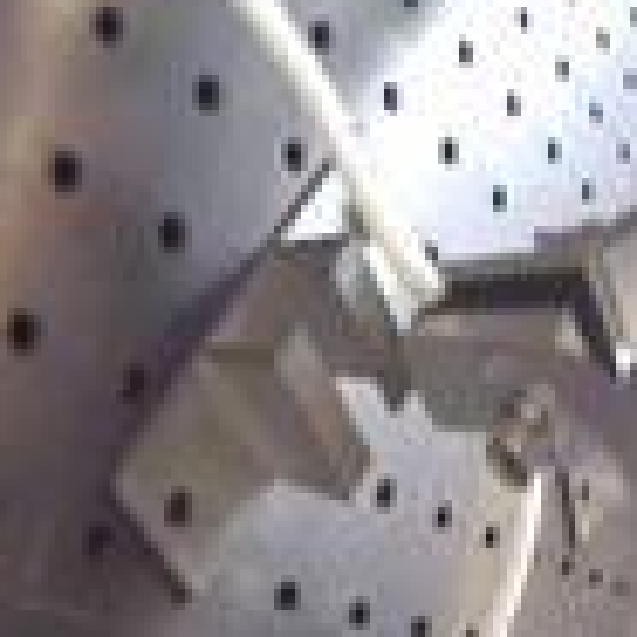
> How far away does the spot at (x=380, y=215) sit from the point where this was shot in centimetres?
I'd say 13.7 centimetres.
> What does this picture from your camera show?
It is a blurry view of angular metal parts and a pale cable or tube over a metallic surface dotted with a grid of dark holes.
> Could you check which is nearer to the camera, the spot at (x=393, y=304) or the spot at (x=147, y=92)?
The spot at (x=147, y=92) is nearer.
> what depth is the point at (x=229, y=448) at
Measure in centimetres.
Estimated at 15.1 centimetres.
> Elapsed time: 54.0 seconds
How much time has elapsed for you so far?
The elapsed time is 54.0 seconds.
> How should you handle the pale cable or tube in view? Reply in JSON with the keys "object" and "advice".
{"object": "pale cable or tube", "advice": "Move it gently and avoid pinching, pulling or sharply bending it."}
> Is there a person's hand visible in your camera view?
No, there is no hand in view.
